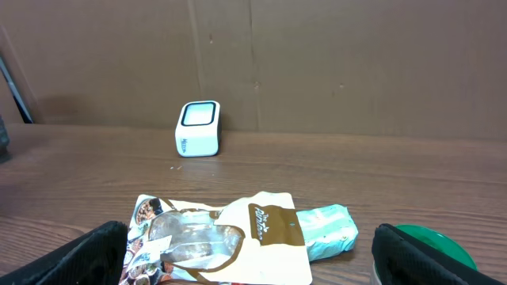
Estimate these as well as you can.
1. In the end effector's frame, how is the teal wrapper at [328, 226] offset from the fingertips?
right 9.1 centimetres / down 14.8 centimetres / forward 16.6 centimetres
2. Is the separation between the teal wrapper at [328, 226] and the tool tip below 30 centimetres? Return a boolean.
true
